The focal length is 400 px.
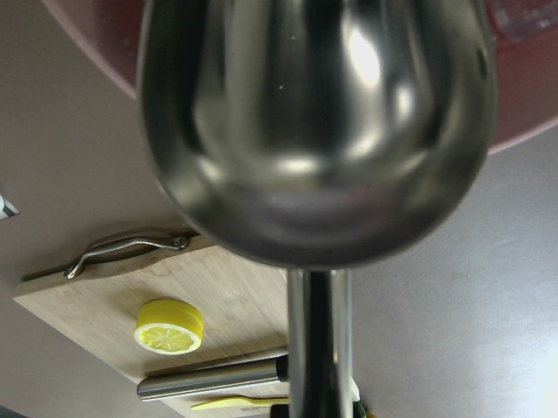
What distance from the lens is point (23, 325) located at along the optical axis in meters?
0.416

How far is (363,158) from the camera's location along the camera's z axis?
0.330 feet

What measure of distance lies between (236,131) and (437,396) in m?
0.553

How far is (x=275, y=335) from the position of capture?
39.6 cm

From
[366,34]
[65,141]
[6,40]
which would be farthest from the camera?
[65,141]

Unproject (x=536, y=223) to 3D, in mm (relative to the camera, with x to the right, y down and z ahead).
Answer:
(195, 12, 306)

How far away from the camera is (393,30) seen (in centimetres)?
9.9

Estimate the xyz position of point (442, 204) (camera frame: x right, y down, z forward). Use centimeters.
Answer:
(4.5, -0.1, 11.2)

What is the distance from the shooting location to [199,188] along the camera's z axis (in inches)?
4.42

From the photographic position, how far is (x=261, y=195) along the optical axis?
10.4 centimetres

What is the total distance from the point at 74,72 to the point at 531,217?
0.325m

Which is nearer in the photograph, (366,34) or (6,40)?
(366,34)

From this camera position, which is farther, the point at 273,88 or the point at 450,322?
the point at 450,322

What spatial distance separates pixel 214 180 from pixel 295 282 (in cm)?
3.5

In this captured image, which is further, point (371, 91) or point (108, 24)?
point (108, 24)

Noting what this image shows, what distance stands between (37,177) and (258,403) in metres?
0.372

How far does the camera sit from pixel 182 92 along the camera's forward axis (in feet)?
0.358

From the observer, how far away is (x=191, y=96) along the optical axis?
108 millimetres

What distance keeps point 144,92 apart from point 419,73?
0.076m

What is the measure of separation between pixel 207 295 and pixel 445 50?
0.291 meters

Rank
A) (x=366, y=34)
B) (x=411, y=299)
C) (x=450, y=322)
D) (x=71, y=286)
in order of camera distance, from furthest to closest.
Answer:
(x=450, y=322) → (x=411, y=299) → (x=71, y=286) → (x=366, y=34)

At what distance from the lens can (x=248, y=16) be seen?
98mm

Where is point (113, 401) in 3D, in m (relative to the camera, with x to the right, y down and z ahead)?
(-0.228, 0.266, 0.552)
